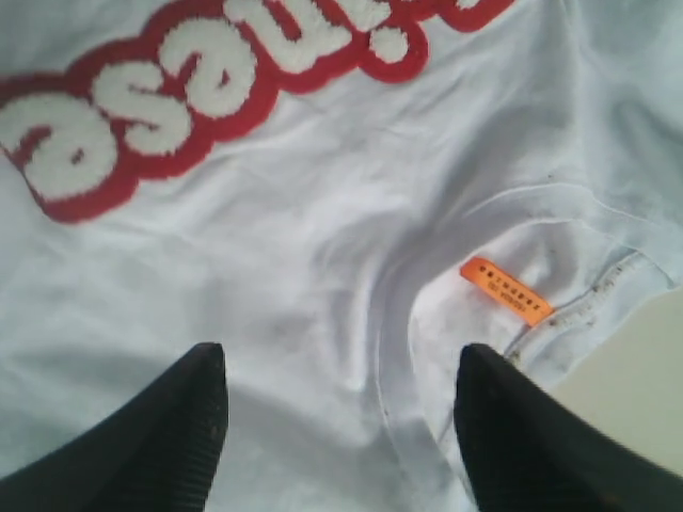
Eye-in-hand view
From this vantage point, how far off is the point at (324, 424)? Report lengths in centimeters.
22.4 centimeters.

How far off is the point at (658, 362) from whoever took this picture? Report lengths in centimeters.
27.1 centimeters.

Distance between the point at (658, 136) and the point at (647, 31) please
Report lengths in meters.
0.052 meters.

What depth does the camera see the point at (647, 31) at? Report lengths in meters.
0.261 meters.

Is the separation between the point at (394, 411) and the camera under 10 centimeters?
No.

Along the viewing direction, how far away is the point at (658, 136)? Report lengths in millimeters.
273 millimeters.

